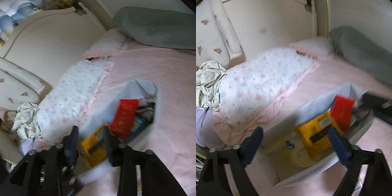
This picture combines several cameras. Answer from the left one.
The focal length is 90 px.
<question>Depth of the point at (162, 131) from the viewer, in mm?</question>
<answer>202 mm</answer>
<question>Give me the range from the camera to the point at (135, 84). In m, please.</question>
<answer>0.278 m</answer>
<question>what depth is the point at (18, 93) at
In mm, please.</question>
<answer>419 mm</answer>
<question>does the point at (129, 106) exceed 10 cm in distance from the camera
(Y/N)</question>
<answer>Y</answer>
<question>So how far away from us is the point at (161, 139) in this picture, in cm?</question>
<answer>18.8 cm</answer>
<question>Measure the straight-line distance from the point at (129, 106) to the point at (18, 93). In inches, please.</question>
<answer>23.7 in</answer>
